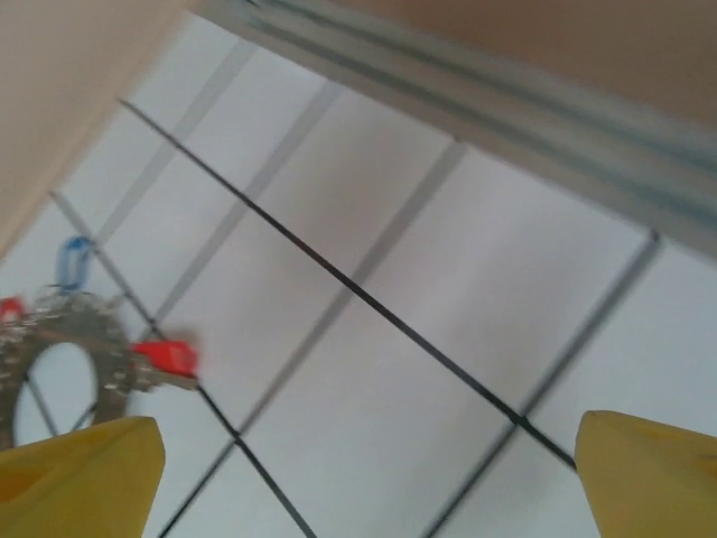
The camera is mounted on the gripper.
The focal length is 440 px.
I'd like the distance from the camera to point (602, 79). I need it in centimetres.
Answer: Around 20.8 cm.
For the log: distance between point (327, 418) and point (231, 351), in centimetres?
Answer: Around 7.2 cm.
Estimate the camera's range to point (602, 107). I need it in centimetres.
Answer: Around 20.4 cm.
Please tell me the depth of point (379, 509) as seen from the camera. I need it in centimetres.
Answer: Around 19.0 cm.
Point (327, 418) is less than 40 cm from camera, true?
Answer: Yes.
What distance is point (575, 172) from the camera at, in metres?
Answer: Around 0.199 m.
